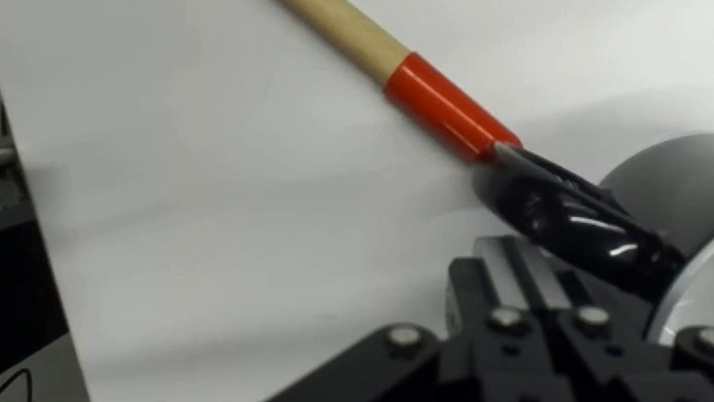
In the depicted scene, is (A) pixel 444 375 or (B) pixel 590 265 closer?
(A) pixel 444 375

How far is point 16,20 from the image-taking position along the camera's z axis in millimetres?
262

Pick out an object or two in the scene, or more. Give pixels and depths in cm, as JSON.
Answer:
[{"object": "table", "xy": [257, 243], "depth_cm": 26.1}, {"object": "pen", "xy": [354, 31], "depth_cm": 23.2}]

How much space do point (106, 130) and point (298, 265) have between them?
86mm

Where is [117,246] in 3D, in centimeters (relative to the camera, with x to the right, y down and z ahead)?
(-9.0, 1.7, 27.1)

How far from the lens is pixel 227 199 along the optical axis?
10.24 inches

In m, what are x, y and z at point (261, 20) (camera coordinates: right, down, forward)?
(-0.032, -0.062, 0.246)

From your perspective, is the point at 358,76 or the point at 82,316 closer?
the point at 358,76

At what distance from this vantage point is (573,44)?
229mm

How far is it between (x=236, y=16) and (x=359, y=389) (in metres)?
0.17

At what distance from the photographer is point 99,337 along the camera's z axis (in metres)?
0.28

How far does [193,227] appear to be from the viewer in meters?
0.27

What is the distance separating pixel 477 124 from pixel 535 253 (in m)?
0.08

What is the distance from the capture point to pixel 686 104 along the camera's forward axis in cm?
22.7

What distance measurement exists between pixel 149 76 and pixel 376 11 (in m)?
0.08

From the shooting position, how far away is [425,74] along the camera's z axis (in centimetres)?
23.0

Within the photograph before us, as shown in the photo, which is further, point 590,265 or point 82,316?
point 82,316

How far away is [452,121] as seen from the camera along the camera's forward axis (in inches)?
9.04
